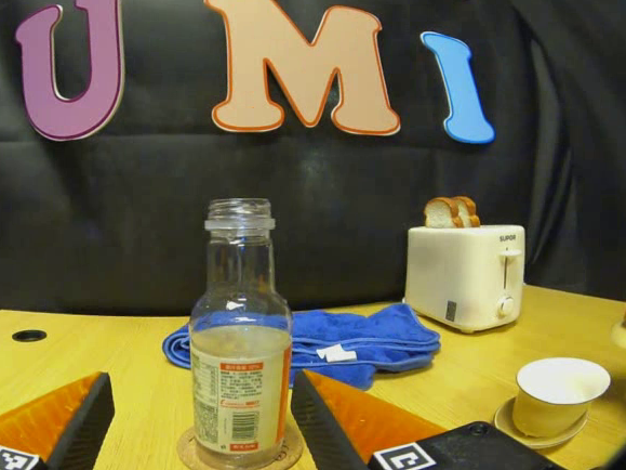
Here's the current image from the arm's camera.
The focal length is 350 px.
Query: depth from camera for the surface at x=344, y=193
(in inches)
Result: Roughly 22.6 inches from the viewpoint.
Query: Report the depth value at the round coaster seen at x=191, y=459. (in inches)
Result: I'd say 7.2 inches.
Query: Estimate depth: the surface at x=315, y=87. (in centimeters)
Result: Estimated at 51.6 centimeters.
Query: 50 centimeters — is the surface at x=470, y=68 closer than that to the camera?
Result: No
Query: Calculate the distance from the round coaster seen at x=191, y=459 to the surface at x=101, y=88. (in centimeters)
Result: Somewhere around 55.9 centimeters.
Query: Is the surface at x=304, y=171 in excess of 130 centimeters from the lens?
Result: No
